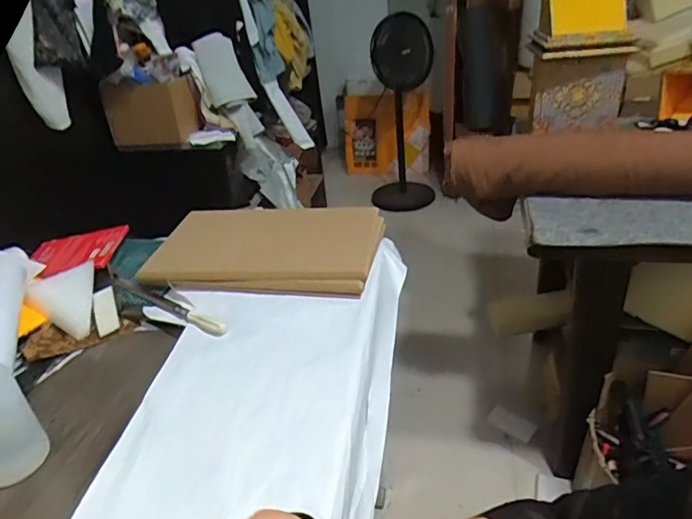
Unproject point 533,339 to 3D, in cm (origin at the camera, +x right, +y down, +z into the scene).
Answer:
(60.5, 25.9, 166.9)

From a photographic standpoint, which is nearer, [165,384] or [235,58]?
[165,384]

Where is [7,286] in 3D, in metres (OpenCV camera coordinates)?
(-0.515, 0.042, 0.788)

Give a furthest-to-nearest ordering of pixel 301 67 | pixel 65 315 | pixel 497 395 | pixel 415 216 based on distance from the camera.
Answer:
pixel 415 216 > pixel 301 67 > pixel 497 395 > pixel 65 315

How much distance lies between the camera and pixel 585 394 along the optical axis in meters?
1.29

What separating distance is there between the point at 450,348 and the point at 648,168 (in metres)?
0.92

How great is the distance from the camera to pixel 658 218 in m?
0.92

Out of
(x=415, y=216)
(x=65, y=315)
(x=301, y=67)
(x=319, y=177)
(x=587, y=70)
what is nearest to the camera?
(x=65, y=315)

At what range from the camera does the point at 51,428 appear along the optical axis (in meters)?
0.64

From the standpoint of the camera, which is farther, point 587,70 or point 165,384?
point 587,70

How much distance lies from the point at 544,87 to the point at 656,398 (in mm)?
758

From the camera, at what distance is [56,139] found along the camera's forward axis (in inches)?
46.82

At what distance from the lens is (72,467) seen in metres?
0.61

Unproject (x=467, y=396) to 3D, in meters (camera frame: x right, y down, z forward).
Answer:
(0.376, 0.423, 1.603)

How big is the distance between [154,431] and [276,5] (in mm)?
1463

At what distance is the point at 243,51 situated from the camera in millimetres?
1552

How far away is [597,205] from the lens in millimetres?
977

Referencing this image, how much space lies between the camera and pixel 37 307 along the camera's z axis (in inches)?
32.39

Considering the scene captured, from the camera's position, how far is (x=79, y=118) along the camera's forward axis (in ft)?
4.05

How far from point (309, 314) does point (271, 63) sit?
1151mm

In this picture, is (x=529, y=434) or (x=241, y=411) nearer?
(x=241, y=411)

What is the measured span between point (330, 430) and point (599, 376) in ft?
3.00

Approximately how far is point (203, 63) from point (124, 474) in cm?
122.4
